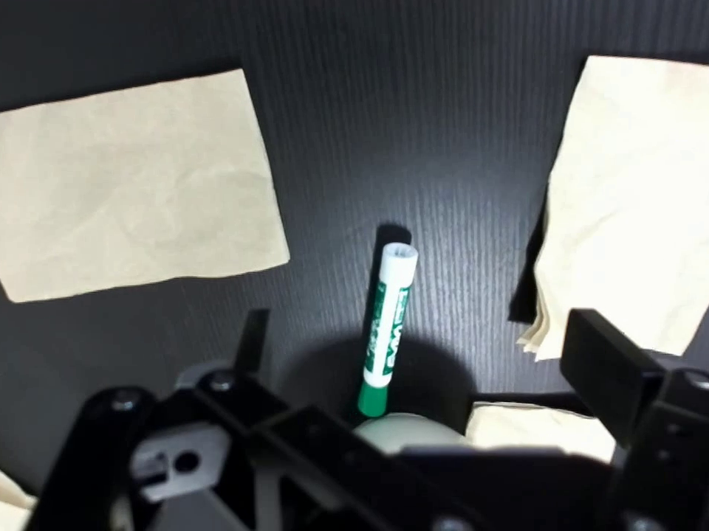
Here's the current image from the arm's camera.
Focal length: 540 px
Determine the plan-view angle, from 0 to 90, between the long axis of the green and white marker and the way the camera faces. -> 12°.
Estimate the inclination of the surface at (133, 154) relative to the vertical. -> 89°.
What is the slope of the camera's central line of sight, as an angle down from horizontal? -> 58°.
